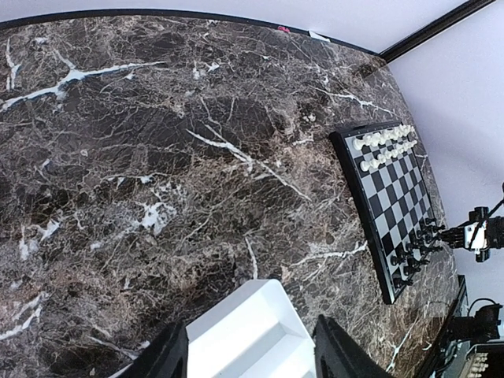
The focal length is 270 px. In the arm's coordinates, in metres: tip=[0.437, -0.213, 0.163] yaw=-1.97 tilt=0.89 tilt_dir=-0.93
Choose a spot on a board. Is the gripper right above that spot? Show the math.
Board: pixel (389, 193)
Spot straight below the gripper: (160, 300)
Error right in the image ≈ 0.355 m
Error up in the image ≈ 0.142 m
Image right, in the arm's axes = (cos(yaw), sin(yaw)) = (cos(-1.97), sin(-1.97)) = (-0.389, -0.921)
Image up, in the arm's axes = (-sin(yaw), cos(yaw)) = (0.921, -0.389)
Move = error right × image right + error up × image up = 0.355 × (-0.389, -0.921) + 0.142 × (0.921, -0.389) = (-0.007, -0.382) m
New position = tip + move = (0.437, -0.213) + (-0.007, -0.382) = (0.430, -0.595) m
Distance to move = √((-0.007)² + (-0.382)²) = 0.382 m
Lined up (within 0.02 m)? 0.382 ≥ 0.02, so no
